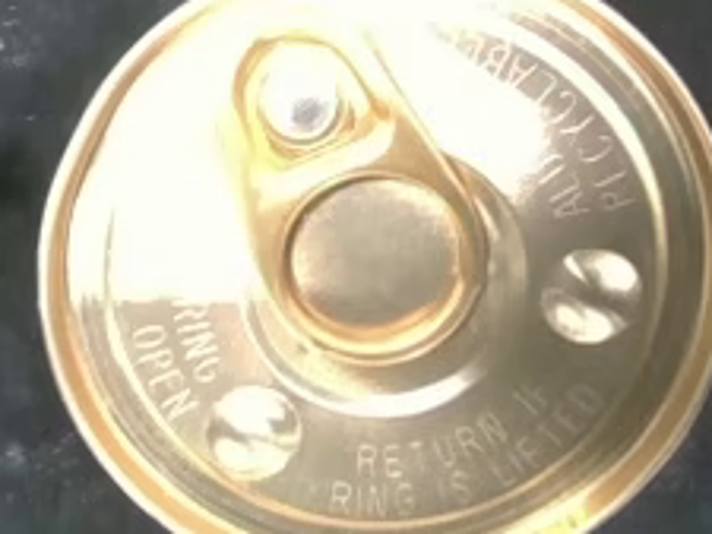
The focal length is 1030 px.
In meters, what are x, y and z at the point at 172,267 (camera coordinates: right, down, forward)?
(-0.017, 0.000, 0.095)

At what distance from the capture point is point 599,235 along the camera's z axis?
9.6 cm

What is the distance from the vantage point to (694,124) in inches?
3.72

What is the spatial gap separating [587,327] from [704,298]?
0.036 feet

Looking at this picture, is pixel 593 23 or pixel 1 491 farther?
pixel 1 491

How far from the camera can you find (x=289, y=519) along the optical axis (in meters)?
0.10

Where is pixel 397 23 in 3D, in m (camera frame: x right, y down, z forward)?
(0.003, -0.021, 0.090)

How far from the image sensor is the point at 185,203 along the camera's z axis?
0.09 metres

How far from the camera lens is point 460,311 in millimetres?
98

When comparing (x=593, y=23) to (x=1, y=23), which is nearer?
(x=593, y=23)

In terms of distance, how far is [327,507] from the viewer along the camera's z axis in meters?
0.10

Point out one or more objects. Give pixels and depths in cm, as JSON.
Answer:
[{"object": "gold-topped can", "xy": [387, 301], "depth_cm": 9.7}]

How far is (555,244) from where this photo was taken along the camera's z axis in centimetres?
9.6

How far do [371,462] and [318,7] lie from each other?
4.4 centimetres

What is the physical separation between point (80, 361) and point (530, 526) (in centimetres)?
4.7

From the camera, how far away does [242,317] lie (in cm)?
9.7

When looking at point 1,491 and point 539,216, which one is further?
point 1,491
